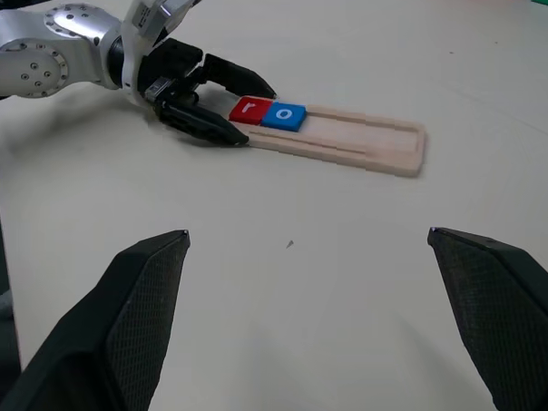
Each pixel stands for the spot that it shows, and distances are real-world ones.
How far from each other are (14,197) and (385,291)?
294mm

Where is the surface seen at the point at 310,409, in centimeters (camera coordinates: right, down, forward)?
(1.7, 9.3, 16.1)

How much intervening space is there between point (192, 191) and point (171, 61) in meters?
0.12

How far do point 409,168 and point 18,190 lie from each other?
1.027 ft

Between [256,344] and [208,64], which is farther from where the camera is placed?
[208,64]

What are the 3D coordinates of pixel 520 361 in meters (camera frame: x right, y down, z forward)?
(0.046, 0.029, 0.066)

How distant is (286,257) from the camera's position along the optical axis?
0.722 ft

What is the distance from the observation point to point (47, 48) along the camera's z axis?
0.938 ft

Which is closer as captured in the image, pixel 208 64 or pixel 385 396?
pixel 385 396

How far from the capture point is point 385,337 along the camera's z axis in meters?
0.18

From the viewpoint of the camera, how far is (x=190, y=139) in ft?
1.03

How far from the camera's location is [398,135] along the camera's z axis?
0.931 feet

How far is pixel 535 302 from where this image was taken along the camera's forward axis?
0.06 meters

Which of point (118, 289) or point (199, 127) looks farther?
point (199, 127)

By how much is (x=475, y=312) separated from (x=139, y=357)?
73 millimetres

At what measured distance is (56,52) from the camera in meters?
0.29

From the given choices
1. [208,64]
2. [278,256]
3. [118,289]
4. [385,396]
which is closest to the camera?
[118,289]

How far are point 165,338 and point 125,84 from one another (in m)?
0.27

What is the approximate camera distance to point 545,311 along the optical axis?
60 millimetres

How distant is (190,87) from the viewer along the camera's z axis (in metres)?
0.31

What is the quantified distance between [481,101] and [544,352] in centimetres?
31.4

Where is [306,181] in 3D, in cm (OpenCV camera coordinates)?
(2.4, -1.7, 26.7)

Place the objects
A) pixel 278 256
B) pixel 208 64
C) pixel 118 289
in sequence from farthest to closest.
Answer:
1. pixel 208 64
2. pixel 278 256
3. pixel 118 289
